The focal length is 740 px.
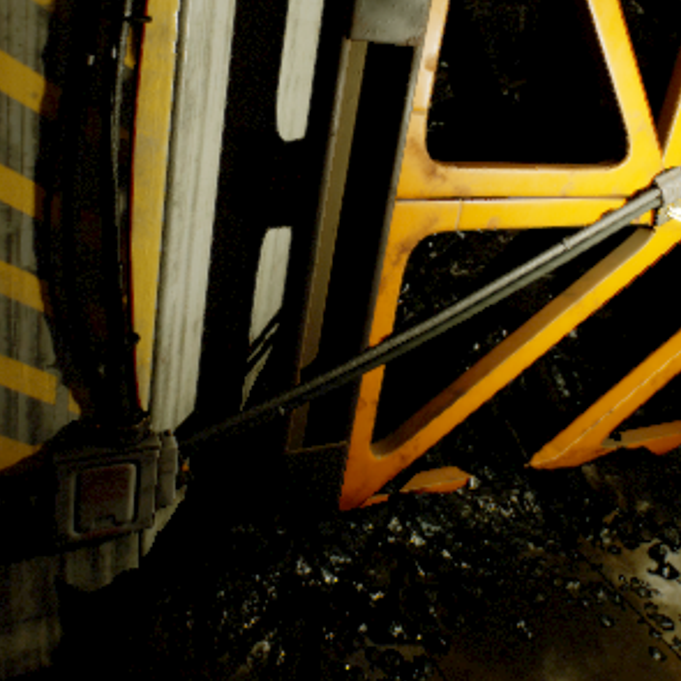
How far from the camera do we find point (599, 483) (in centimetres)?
621

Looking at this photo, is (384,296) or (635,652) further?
(635,652)

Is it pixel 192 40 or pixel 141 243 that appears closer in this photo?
pixel 192 40

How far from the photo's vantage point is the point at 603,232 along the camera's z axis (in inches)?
194

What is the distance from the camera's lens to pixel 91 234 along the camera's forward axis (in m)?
3.48

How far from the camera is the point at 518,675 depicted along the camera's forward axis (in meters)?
4.67

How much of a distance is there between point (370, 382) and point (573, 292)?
170 centimetres

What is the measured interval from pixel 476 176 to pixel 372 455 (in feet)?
6.53

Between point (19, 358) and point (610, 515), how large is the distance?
4.49 metres

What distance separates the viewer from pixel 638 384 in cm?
614

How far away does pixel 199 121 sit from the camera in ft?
11.6

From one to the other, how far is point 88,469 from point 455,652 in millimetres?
2388

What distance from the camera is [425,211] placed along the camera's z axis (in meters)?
4.31

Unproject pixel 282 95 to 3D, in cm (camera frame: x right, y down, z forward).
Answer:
(-36, -155, 443)

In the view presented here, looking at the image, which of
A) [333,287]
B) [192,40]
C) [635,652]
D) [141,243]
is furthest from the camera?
[635,652]

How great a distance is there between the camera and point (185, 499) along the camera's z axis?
5.02 m

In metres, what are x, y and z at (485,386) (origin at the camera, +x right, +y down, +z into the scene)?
(1.01, 0.27, 5.30)

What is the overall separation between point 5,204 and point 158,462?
1.65 meters

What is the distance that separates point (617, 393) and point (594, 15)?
3174mm

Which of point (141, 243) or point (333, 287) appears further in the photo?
point (333, 287)

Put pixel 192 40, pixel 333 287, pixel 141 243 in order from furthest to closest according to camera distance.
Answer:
pixel 333 287, pixel 141 243, pixel 192 40

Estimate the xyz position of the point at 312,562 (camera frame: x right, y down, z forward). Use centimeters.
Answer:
(-18, 132, 491)

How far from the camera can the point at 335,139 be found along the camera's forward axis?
3760 mm
